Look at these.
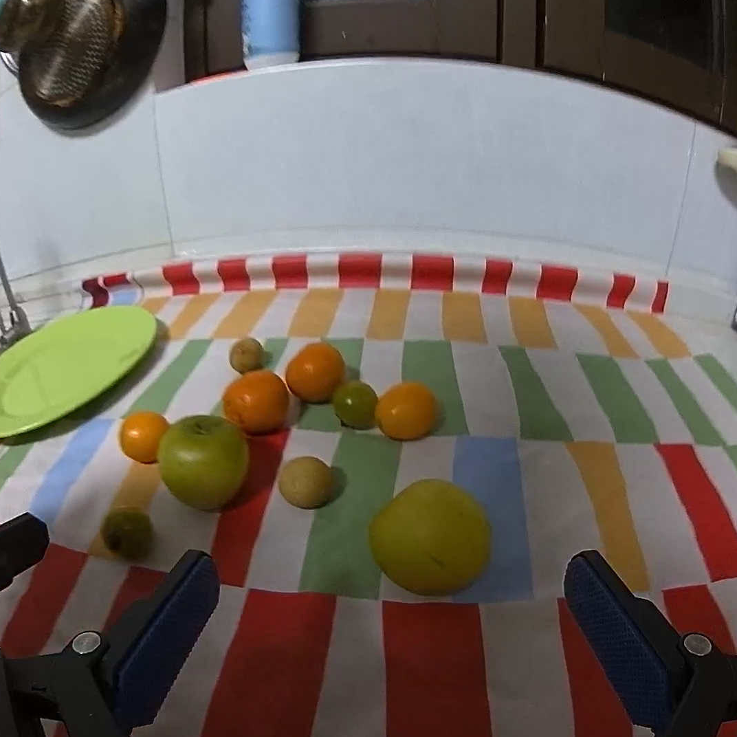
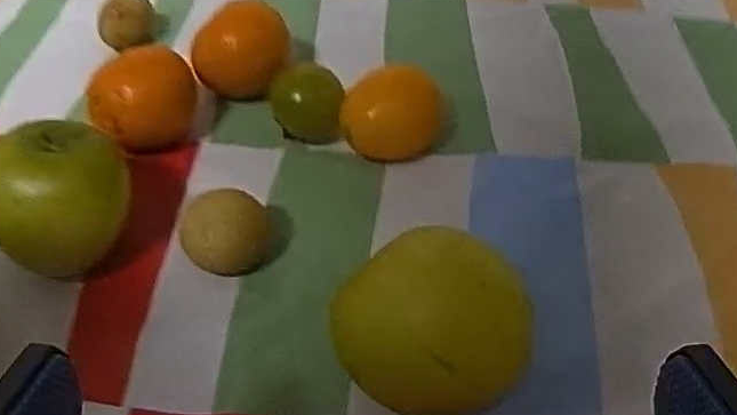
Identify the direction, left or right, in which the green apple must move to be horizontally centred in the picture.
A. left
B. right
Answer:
B.
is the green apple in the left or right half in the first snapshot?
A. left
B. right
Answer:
A.
